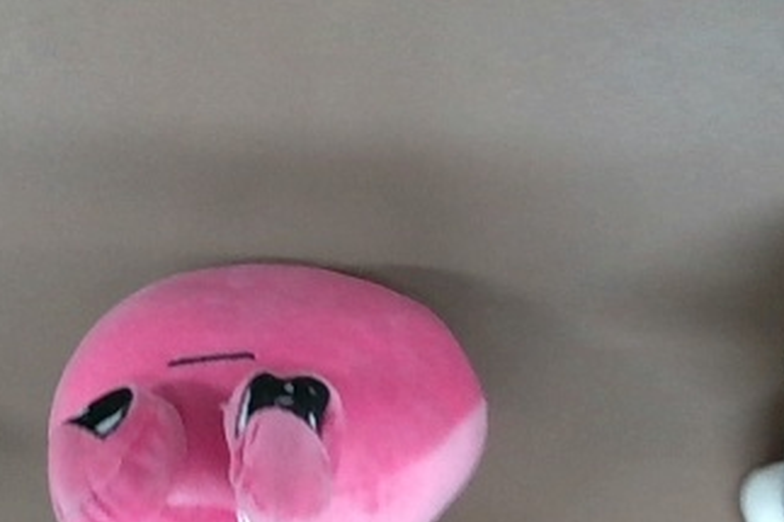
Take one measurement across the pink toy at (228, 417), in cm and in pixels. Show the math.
True size ≈ 16.6 cm
Endpoints: (72, 361), (453, 498)
Apparent size = √((453 - 72)² + (498 - 361)²) = 405 px
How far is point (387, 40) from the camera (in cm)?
44.1
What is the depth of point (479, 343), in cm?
46.3
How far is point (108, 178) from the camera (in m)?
0.485
